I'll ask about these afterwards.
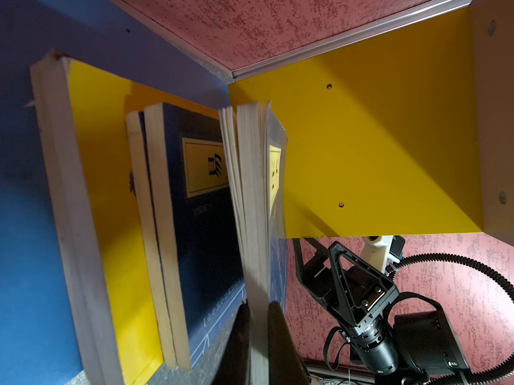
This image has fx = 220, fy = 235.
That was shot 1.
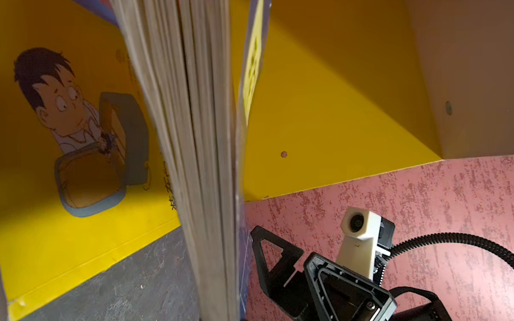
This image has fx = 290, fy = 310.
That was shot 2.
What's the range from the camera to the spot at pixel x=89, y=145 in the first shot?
9.1 centimetres
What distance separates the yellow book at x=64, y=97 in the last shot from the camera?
13.8 centimetres
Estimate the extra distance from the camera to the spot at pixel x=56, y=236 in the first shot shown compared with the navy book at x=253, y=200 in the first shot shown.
2.2 centimetres
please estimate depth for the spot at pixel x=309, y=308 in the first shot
79.4 centimetres
